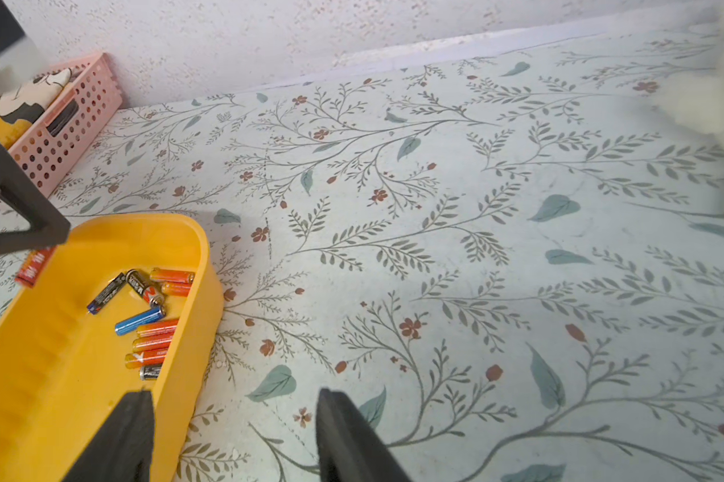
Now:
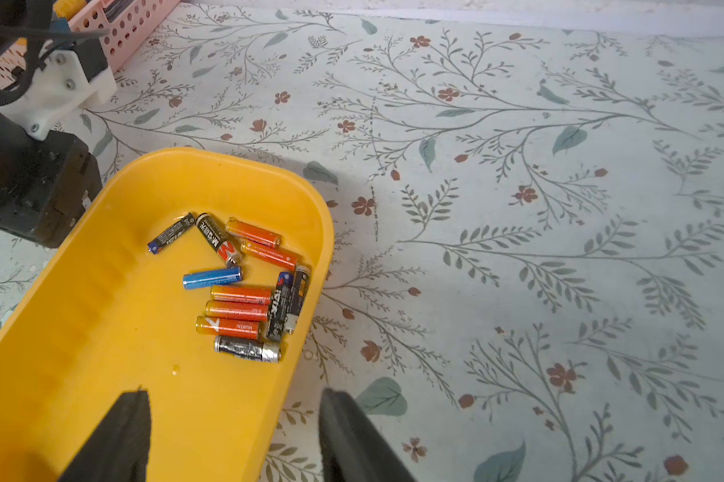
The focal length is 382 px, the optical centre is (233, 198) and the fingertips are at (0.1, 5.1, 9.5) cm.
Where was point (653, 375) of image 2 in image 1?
[475, 308]
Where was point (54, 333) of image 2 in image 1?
[4, 396]
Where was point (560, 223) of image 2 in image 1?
[404, 211]
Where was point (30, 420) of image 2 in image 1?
out of view
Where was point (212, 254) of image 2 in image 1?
[139, 301]
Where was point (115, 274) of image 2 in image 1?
[58, 337]
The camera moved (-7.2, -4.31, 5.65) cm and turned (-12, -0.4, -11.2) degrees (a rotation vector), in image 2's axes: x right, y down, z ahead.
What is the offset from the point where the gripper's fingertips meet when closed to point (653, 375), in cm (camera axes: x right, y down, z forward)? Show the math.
In image 1: (475, 308)
Lens distortion: small
With the camera's turn undone = (475, 308) rotated by (12, 0.4, 11.2) degrees = (450, 268)
Shift in x = 450 - 653 = -203 px
Pixels from centre = 450 - 233 = 217 px
Depth = (focal length * move right - pixels from centre * move ahead) / shift = (382 * (-7.2) - 217 * 5.65) / (-203) = (-2750.4 - 1226.05) / (-203) = -3976.45 / (-203) = 19.6 cm
Right of the camera ≈ 21.6 cm
Down from the camera ≈ 8.6 cm
From the fingertips = (right, down, depth) - fingertips = (21.6, 8.6, 19.6) - (0.1, 5.1, 9.5) = (21.5, 3.5, 10.1) cm
Between the fingers? no
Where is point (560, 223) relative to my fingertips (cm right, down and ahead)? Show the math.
In image 1: (404, 211)
Lens distortion: small
With the camera's turn undone = (404, 211) rotated by (12, 0.4, 11.2) degrees = (410, 165)
Shift in x = 410 - 560 = -150 px
Pixels from centre = 410 - 233 = 177 px
Depth = (focal length * move right - pixels from centre * move ahead) / shift = (382 * (-7.2) - 177 * 5.65) / (-150) = (-2750.4 - 1000.05) / (-150) = -3750.45 / (-150) = 25.0 cm
Right of the camera = (x - centre x) * depth / focal length = (560 - 233) * 25.0 / 382 = 21.4 cm
Down from the camera = (y - centre y) * depth / focal length = (223 - 198) * 25.0 / 382 = 1.6 cm
From the fingertips = (right, down, depth) - fingertips = (21.4, 1.6, 25.0) - (0.1, 5.1, 9.5) = (21.3, -3.5, 15.5) cm
Between the fingers? no
